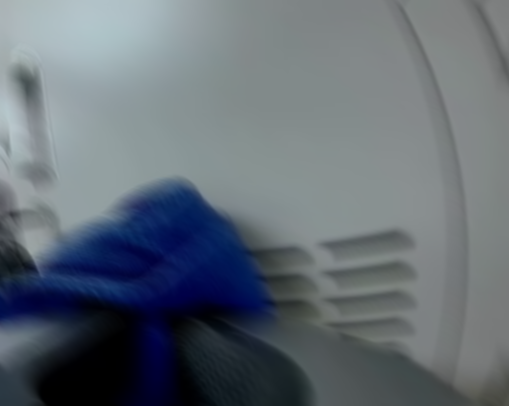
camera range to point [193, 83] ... 9 centimetres
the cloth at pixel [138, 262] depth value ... 8 centimetres
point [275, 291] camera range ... 10 centimetres
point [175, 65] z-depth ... 9 centimetres
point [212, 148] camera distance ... 10 centimetres
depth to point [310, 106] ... 9 centimetres
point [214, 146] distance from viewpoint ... 10 centimetres
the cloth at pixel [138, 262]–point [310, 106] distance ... 8 centimetres
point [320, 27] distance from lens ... 8 centimetres
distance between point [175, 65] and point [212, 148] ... 4 centimetres
